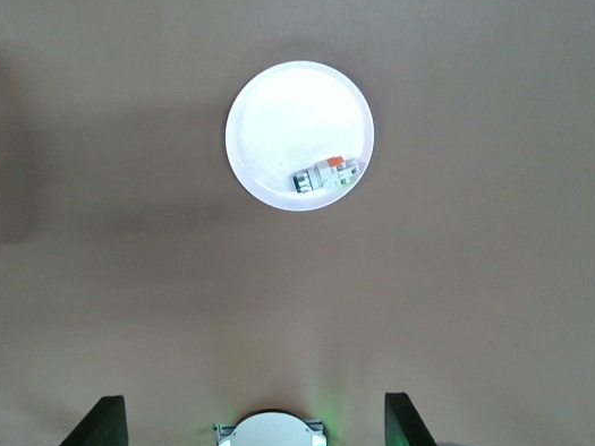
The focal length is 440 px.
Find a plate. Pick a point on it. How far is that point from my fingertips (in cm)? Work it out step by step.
Where the fingertips would meet: pixel (255, 402), depth ~ 16.4 cm
Plate: pixel (300, 116), depth ~ 54.6 cm
Ahead = object depth - fingertip depth = 54.6 - 16.4 = 38.2 cm
Right of the fingertips ~ 3.1 cm
Down from the fingertips ~ -21.8 cm
Straight-line distance = sqrt(ahead**2 + right**2 + down**2) = sqrt(38.2**2 + 3.1**2 + (-21.8)**2) = 44.1 cm
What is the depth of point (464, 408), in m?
0.752
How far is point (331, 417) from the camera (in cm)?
75.2
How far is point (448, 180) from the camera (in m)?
0.588
